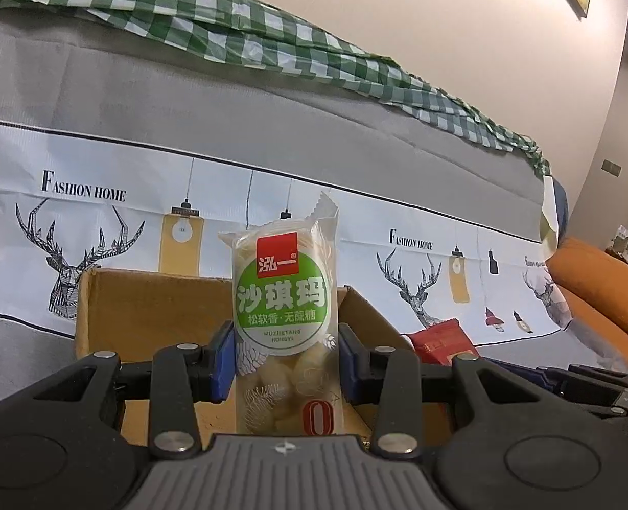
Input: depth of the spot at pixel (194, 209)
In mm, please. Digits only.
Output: 527
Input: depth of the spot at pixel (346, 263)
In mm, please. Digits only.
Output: 673
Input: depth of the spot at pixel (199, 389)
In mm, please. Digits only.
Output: 94
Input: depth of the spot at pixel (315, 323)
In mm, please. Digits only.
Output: 125
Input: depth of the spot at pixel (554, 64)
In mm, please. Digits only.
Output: 1128
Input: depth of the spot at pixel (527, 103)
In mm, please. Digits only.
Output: 1109
